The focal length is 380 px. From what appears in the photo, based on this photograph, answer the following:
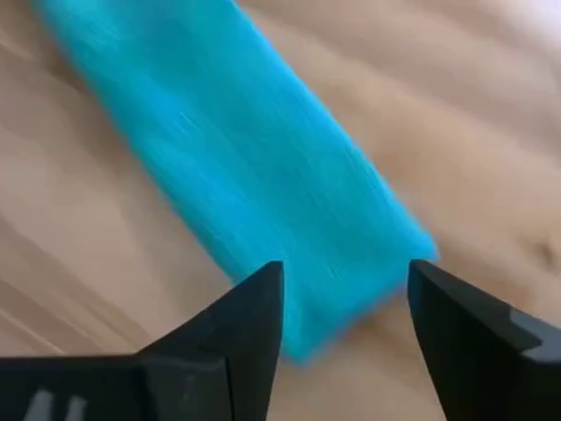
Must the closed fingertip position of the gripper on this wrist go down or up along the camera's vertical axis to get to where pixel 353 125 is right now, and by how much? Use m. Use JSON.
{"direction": "up", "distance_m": 0.062}

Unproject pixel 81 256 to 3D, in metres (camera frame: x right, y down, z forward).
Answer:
(-0.099, 0.023, 0.199)

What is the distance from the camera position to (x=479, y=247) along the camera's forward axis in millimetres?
169

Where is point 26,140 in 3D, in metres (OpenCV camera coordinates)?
(-0.139, -0.038, 0.220)

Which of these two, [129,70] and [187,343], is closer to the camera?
[187,343]

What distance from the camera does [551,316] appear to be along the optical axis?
15.7 centimetres

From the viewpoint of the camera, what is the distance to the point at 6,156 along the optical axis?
0.722 ft

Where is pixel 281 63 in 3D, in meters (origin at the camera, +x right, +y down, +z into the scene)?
(0.001, -0.075, 0.196)

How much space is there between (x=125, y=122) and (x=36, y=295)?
0.318ft

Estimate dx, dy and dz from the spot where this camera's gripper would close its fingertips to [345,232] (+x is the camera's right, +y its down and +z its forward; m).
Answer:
(0.009, -0.009, 0.065)

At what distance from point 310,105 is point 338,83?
0.081ft

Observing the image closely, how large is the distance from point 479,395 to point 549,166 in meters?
0.15

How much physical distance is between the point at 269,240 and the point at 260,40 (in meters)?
0.11

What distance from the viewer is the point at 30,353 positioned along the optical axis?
0.629 feet

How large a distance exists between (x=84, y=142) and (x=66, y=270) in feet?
0.23

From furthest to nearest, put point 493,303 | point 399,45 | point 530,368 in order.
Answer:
point 399,45
point 493,303
point 530,368

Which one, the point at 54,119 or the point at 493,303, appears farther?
the point at 54,119

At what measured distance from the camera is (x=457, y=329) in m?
0.07

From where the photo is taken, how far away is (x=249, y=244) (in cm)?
17.9

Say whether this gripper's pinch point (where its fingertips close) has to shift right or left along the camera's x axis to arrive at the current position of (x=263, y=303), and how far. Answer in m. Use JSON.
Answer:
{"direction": "left", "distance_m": 0.024}

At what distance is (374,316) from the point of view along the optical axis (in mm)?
170

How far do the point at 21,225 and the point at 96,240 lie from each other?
0.04 meters

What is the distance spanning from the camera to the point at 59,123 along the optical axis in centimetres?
22.0

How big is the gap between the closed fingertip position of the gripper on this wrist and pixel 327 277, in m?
0.06

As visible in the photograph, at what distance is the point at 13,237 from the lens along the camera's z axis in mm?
207

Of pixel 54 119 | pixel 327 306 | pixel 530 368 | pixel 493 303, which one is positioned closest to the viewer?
pixel 530 368

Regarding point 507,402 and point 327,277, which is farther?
point 327,277
